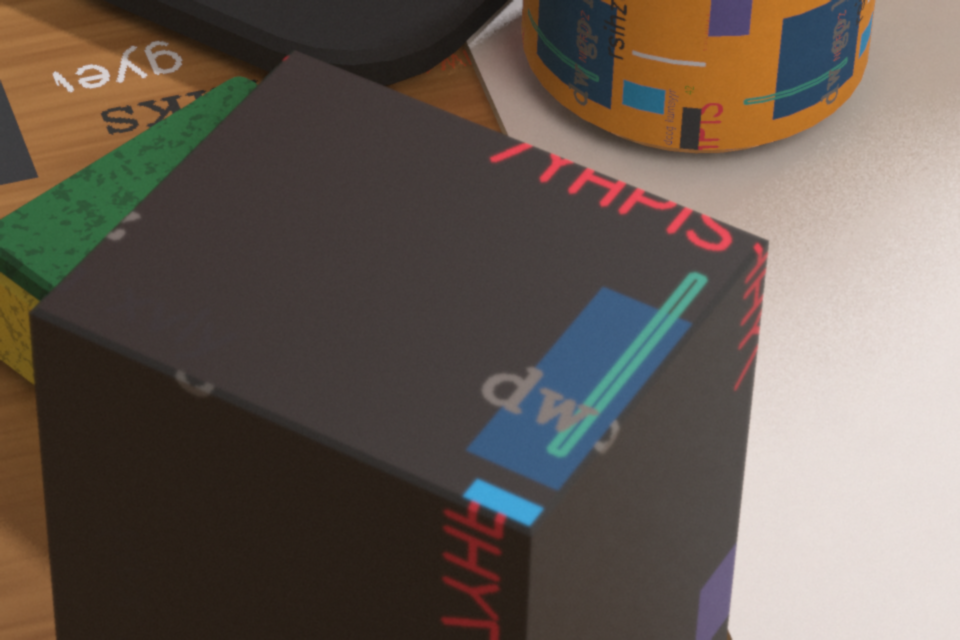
Given pixel x=414, y=324 and pixel x=136, y=159, the farther one from the lens is pixel x=136, y=159.
The distance from the camera to pixel x=693, y=541 is 0.507 meters.
Pixel x=900, y=549 appears at a camera distance of 0.627 meters.
